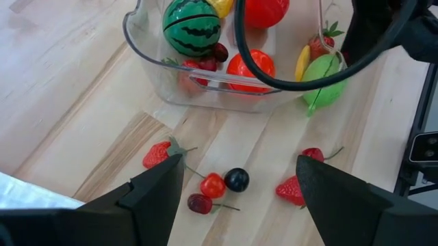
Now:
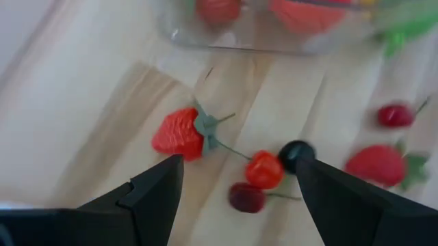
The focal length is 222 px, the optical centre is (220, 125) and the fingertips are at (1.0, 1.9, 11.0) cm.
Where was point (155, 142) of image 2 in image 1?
[144, 161]
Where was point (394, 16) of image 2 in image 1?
[307, 94]
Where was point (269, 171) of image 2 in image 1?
[216, 186]
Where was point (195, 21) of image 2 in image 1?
[179, 90]
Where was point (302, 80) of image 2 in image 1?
[248, 129]
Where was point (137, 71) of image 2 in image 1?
[140, 116]
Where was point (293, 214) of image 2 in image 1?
[234, 220]
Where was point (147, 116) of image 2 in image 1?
[141, 145]
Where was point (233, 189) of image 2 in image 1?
[191, 197]
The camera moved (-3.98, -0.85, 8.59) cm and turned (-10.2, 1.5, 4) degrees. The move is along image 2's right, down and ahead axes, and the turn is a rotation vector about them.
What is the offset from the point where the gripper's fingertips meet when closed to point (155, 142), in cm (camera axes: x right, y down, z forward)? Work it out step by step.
Same point in image 1: (144, 161)
Lens distortion: small
With the camera's turn undone = (144, 161) rotated by (10.2, -1.5, -4) degrees = (140, 127)
Disparity in x = 140 - 155 = -15 px
Pixels from centre = 140 - 220 = -80 px
Depth = (focal length * move right - pixels from centre * move ahead) / disparity = (222 * (-3.98) - (-80) * 8.59) / (-15) = (-883.56 - (-687.2)) / (-15) = -196.36 / (-15) = 13.1 cm
Right of the camera = (x - centre x) * depth / focal length = (155 - 220) * 13.1 / 222 = -3.8 cm
Down from the camera = (y - centre y) * depth / focal length = (142 - 125) * 13.1 / 222 = 1.0 cm
Offset = (right, down, depth) - fingertips = (-3.8, 1.0, 13.1) - (1.0, 1.9, 11.0) = (-4.8, -0.9, 2.1) cm
Would closing now pinch that exact spot? no
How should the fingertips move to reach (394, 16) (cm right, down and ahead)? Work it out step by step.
Same point in image 1: (307, 94)
Lens distortion: small
With the camera's turn undone = (307, 94) rotated by (10.2, -1.5, -4) degrees = (300, 47)
Disparity in x = 300 - 394 = -94 px
Pixels from centre = 300 - 220 = 80 px
Depth = (focal length * move right - pixels from centre * move ahead) / disparity = (222 * (-3.98) - 80 * 8.59) / (-94) = (-883.56 - 687.2) / (-94) = -1570.76 / (-94) = 16.7 cm
Right of the camera = (x - centre x) * depth / focal length = (394 - 220) * 16.7 / 222 = 13.1 cm
Down from the camera = (y - centre y) * depth / focal length = (16 - 125) * 16.7 / 222 = -8.2 cm
Offset = (right, down, depth) - fingertips = (13.1, -8.2, 16.7) - (1.0, 1.9, 11.0) = (12.1, -10.1, 5.7) cm
Would closing now pinch that exact spot? no
